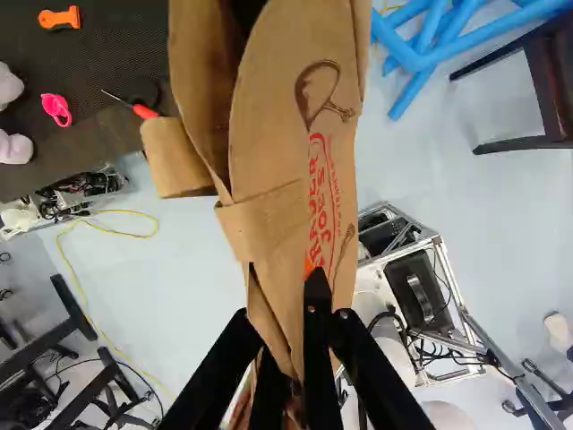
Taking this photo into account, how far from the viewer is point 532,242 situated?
3.556 ft

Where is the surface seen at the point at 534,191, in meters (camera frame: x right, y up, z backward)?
(1.166, 0.154, -1.021)

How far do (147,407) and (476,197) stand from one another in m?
2.929

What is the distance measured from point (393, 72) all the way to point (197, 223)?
127.5 cm

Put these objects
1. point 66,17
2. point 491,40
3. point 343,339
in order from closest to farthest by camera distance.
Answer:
point 343,339, point 66,17, point 491,40

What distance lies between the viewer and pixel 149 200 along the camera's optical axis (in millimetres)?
1271

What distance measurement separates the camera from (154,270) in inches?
56.01

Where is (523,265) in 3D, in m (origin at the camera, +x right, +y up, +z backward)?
(1.218, -0.230, -1.120)

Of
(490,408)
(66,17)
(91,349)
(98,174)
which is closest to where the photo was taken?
(66,17)

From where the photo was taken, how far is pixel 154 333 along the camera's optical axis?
5.213ft

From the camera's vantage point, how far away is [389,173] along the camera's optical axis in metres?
1.079

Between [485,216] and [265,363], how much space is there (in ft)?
4.553

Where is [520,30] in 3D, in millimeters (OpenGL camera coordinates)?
(939, 806, -836)

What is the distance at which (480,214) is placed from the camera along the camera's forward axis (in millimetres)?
1079

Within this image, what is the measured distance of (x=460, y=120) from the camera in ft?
3.215

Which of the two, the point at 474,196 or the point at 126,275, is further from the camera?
the point at 126,275

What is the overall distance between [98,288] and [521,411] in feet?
9.802

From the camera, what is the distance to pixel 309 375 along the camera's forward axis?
0.093m

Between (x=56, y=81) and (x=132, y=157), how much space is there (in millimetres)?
762

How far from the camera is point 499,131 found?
972mm

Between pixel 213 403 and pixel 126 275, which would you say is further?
pixel 126 275

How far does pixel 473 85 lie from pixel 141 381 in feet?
9.810

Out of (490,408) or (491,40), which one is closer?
(491,40)
